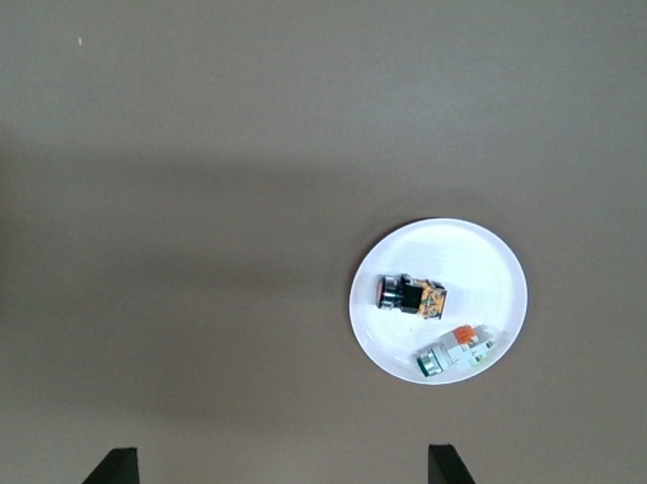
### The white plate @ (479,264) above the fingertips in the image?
Yep.

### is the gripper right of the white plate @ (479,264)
Nope

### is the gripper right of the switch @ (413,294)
Nope

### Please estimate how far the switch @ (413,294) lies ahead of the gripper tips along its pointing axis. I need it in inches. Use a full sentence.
Looking down the gripper's axis, the fingertips are behind the switch @ (413,294) by 13 in.

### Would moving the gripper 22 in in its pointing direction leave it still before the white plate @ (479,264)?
Nope

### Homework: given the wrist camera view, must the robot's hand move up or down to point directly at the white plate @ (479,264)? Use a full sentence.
In the wrist camera image, pointing straight at the white plate @ (479,264) requires the gripper to move up.

